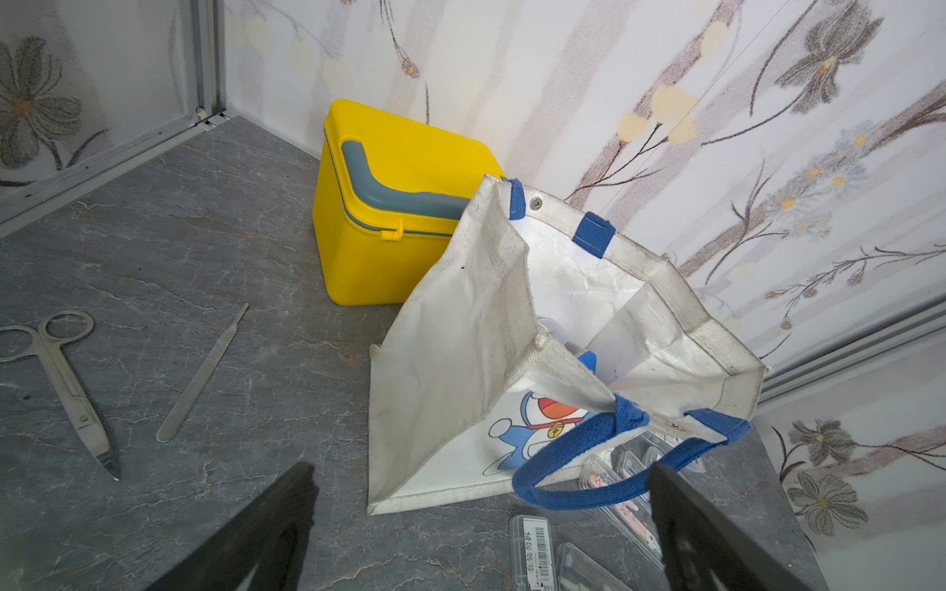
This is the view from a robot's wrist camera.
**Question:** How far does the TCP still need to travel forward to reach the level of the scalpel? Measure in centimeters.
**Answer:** Something like 15.0 centimetres.

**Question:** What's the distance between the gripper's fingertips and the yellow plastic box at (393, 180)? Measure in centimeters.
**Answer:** 26.3 centimetres away.

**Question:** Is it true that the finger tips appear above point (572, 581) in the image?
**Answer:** Yes.

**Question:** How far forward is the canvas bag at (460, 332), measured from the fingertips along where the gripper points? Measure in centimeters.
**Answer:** About 14.7 centimetres, forward only.

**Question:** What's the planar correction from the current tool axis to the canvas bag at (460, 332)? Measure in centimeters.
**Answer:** You'd move 1.5 centimetres left and 5.0 centimetres down.

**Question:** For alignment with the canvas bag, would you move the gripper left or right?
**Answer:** left

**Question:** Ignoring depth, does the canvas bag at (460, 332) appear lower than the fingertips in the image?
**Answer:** No.

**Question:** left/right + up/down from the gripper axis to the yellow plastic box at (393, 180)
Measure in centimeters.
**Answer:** It's 7.9 centimetres left and 3.8 centimetres up.

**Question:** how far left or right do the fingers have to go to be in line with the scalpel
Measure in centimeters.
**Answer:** About 22.9 centimetres left.

